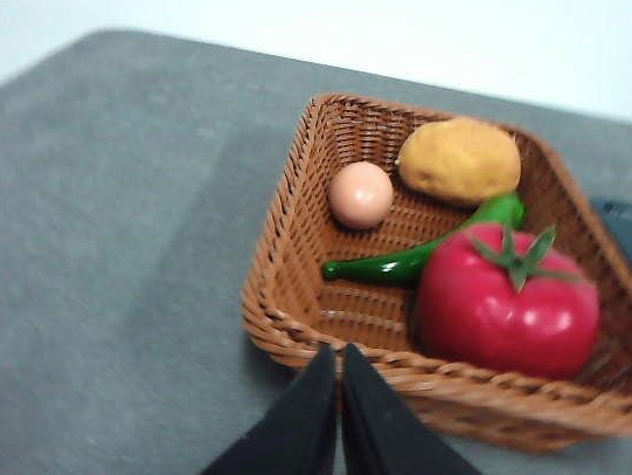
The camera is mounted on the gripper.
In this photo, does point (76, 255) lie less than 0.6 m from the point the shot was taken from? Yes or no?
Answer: Yes
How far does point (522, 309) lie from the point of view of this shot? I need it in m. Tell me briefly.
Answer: Point (522, 309) is at a depth of 0.224 m.
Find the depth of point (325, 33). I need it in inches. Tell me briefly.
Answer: The distance from the camera to point (325, 33) is 26.5 in.
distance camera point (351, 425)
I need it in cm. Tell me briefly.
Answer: From the viewpoint of this photo, point (351, 425) is 10.4 cm away.
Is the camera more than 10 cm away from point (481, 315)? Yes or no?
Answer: Yes
